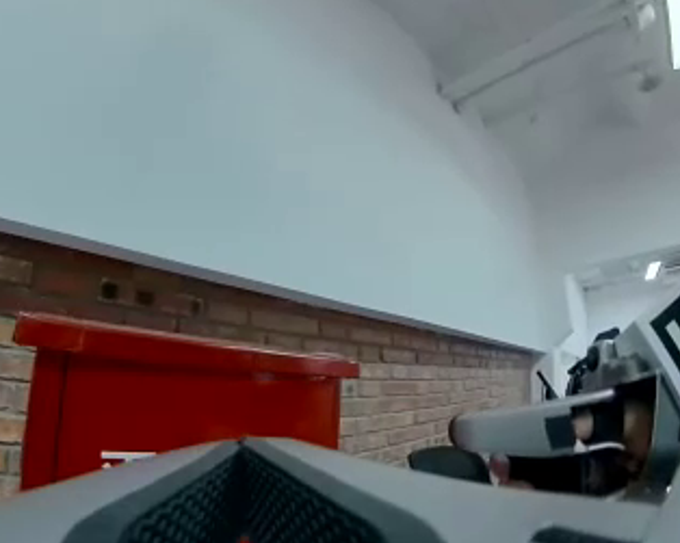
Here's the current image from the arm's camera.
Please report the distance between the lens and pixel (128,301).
Looks like 55.3cm.
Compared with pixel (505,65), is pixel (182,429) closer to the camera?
Yes.
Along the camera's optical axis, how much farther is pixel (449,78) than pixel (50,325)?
189.3cm, approximately.
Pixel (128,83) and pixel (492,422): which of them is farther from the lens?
Pixel (128,83).
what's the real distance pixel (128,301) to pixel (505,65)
Looks like 215.1cm.
